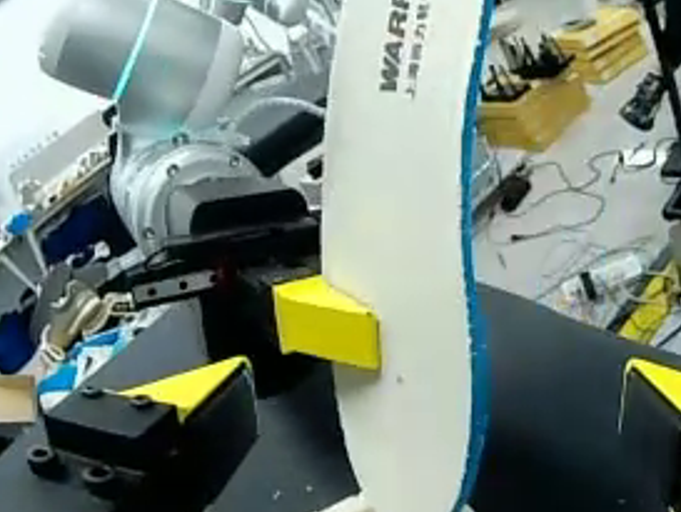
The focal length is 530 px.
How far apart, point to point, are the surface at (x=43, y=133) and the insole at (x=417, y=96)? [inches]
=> Roughly 185.4 inches in a straight line.
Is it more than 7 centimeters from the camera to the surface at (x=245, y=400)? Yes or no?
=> Yes
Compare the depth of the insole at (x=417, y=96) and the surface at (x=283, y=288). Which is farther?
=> The surface at (x=283, y=288).
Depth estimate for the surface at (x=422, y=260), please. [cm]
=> Depth: 14.4 centimeters.
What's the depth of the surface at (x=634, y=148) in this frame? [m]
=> The camera is 1.761 meters from the surface at (x=634, y=148).
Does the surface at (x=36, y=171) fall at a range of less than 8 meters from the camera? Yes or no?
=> Yes
